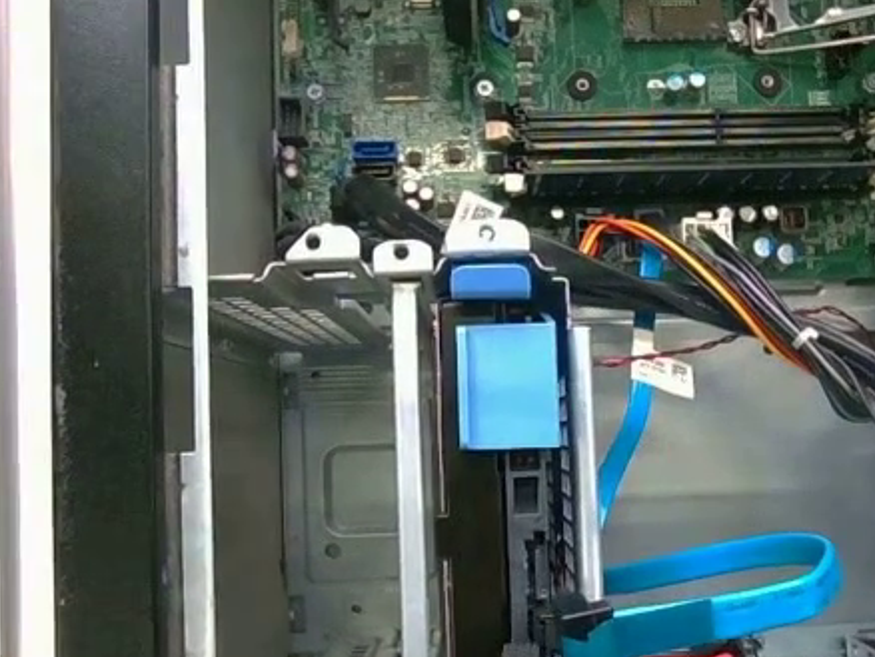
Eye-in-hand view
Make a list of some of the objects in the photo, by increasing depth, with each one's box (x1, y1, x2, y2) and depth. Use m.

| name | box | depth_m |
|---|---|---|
| blue plastic latch | [449, 264, 531, 302] | 0.162 |
| blue plastic latch | [455, 322, 561, 451] | 0.164 |

